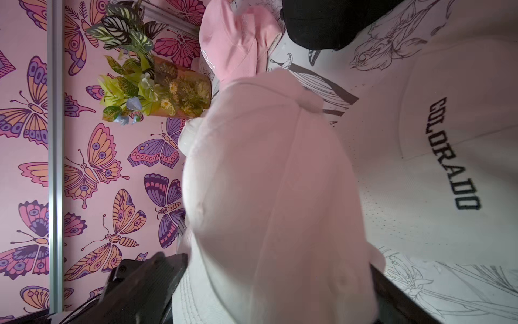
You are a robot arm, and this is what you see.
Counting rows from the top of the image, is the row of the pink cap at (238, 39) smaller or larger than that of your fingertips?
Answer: smaller
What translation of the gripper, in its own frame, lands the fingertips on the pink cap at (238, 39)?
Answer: 1.3 inches left, then 4.8 inches up, then 12.5 inches forward
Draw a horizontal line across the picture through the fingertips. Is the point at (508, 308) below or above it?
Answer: below
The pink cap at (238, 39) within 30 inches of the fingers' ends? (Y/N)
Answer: Y
